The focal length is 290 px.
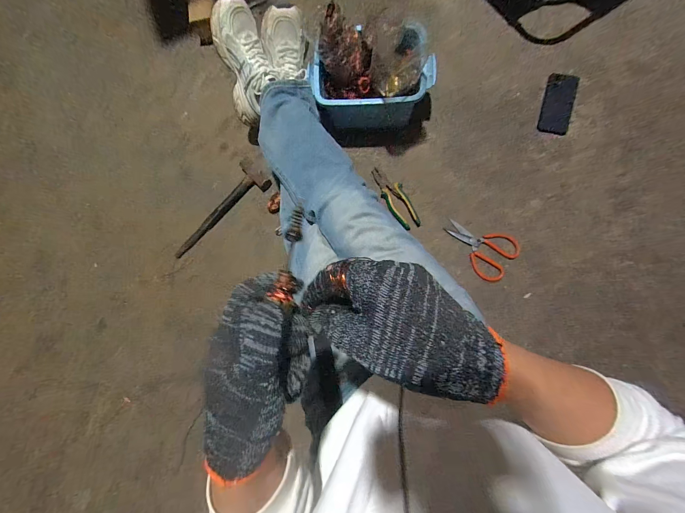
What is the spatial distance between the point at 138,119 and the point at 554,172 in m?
1.18

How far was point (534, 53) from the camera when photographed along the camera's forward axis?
732 mm

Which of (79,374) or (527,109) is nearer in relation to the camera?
(527,109)

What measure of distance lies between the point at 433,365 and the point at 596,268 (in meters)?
0.76

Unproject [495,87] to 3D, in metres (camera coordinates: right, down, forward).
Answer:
(0.407, -0.448, 0.767)

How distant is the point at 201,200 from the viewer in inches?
33.63

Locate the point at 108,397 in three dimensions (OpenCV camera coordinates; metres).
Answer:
(-0.733, 0.441, 0.903)

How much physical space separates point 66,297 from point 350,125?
1.02 m

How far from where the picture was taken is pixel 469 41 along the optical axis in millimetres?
769

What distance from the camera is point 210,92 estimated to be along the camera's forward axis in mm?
881

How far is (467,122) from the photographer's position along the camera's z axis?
0.78 meters

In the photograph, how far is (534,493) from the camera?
20.3 cm

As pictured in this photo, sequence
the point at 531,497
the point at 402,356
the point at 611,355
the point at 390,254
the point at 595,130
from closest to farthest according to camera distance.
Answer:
the point at 402,356 → the point at 531,497 → the point at 390,254 → the point at 611,355 → the point at 595,130

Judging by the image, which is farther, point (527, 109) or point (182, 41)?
point (182, 41)

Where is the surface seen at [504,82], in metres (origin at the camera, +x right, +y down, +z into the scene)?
(0.427, -0.459, 0.760)

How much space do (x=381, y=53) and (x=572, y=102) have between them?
1.590ft

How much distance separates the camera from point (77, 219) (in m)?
0.87

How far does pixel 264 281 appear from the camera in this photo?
0.22m

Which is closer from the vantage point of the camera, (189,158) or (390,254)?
(390,254)

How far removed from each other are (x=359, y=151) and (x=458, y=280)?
44.9 centimetres

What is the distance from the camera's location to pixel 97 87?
89.7 cm

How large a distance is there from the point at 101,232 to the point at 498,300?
3.757 feet

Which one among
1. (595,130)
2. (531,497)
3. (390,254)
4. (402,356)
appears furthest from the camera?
(595,130)
